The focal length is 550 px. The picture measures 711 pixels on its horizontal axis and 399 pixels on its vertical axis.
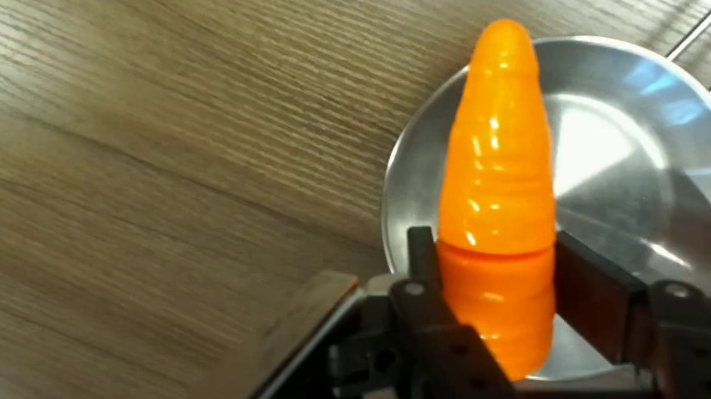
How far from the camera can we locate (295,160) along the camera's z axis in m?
0.243

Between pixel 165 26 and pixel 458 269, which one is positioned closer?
pixel 458 269

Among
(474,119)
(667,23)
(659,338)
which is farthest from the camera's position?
(667,23)

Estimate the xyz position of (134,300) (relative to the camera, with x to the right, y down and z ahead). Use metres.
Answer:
(-0.102, 0.047, 0.266)

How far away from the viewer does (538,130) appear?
13.9 cm

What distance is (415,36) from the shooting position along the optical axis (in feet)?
0.738

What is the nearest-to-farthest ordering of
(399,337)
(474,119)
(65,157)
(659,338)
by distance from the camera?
(659,338), (399,337), (474,119), (65,157)

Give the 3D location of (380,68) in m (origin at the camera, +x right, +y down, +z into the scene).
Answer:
(0.011, -0.055, 0.230)

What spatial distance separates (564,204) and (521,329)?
0.329 feet

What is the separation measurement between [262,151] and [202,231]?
4.6 cm

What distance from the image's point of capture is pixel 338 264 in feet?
0.815

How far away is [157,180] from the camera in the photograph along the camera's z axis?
0.833 feet

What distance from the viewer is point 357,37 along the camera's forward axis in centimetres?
22.9

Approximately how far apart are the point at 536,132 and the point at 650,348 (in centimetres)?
6.3

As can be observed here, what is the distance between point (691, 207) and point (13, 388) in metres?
0.320

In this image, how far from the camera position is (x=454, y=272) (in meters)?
0.142

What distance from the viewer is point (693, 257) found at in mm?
209

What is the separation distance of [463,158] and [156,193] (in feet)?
0.536

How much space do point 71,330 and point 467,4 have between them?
234mm

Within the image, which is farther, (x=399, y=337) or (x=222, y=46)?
(x=222, y=46)

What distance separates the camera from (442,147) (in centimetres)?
21.8

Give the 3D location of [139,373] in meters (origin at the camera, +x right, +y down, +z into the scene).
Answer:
(-0.102, 0.083, 0.271)

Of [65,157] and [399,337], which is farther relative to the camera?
[65,157]
